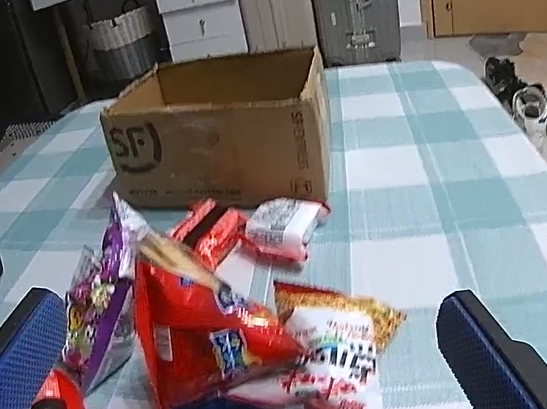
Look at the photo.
[INFO] width across the white-red pack at x=286, y=224 (mm): 58
[INFO] the white-red pack at x=286, y=224 camera depth (mm): 372
[INFO] distance from camera to the red chip bag at x=202, y=330 (mm): 222
